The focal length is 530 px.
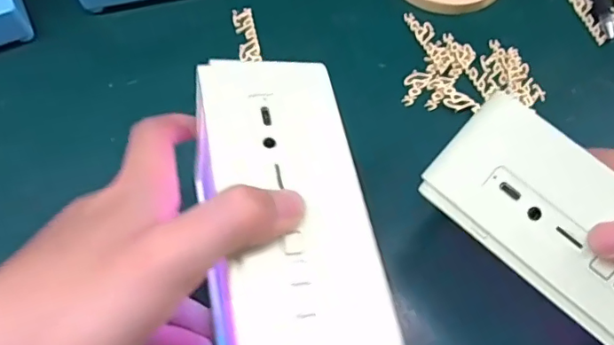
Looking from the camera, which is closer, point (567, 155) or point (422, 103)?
point (567, 155)

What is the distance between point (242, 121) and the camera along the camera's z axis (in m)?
0.214

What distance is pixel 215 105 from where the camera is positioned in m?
0.216

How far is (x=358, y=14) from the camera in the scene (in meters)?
0.371

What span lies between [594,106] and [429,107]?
112mm

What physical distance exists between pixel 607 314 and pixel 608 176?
5.1 centimetres

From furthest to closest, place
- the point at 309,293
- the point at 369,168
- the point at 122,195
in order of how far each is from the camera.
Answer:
1. the point at 369,168
2. the point at 122,195
3. the point at 309,293

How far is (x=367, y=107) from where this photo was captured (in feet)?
1.121

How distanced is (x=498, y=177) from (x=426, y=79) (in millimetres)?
153

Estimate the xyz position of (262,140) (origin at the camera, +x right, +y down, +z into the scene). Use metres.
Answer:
(-0.017, -0.012, 0.211)

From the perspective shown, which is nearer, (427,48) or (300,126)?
(300,126)

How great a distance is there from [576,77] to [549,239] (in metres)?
0.193

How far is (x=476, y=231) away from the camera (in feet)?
0.672

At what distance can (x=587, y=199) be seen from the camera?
18.8 centimetres

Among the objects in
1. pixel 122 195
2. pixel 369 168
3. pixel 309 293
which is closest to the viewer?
pixel 309 293

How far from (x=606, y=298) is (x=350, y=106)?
201mm

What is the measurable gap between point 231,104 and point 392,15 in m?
0.194

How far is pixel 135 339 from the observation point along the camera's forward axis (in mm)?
170

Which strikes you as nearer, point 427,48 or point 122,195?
point 122,195

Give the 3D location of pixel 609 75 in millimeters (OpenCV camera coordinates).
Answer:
(207, -67, 339)

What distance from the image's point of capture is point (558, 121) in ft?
1.072

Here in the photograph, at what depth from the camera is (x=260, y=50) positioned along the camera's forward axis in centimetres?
36.1

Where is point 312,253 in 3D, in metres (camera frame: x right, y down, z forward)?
(0.003, 0.029, 0.189)
